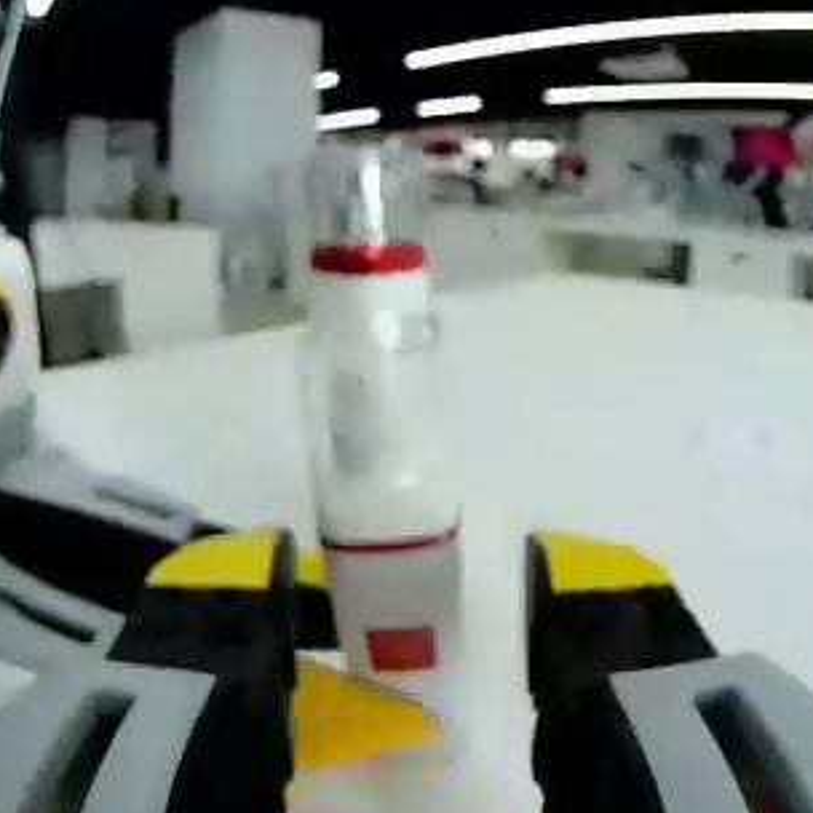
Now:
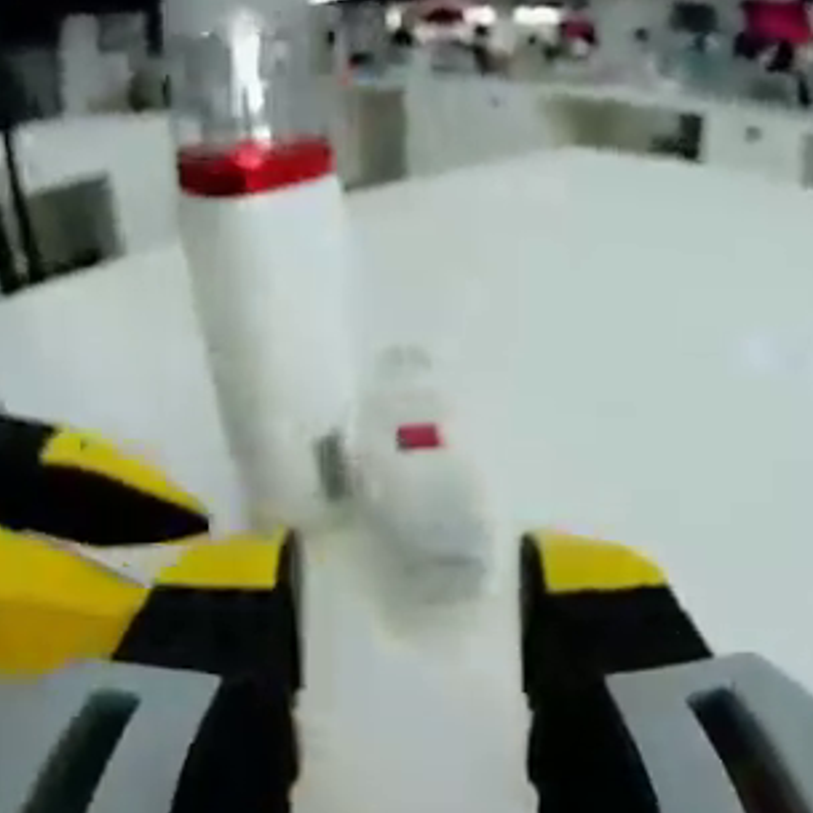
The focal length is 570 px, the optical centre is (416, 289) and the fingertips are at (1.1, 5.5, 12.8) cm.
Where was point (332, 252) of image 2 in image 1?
[413, 352]
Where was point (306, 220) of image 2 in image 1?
[401, 322]
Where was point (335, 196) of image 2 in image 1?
[427, 292]
